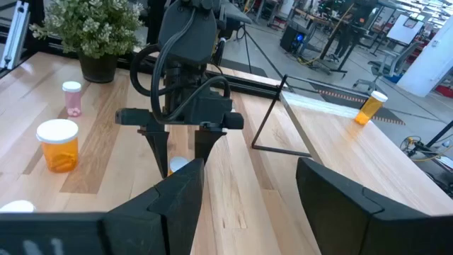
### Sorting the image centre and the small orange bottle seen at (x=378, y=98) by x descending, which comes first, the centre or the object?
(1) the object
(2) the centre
(1) the object

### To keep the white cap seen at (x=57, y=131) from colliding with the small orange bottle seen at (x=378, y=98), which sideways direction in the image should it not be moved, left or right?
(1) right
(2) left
(1) right

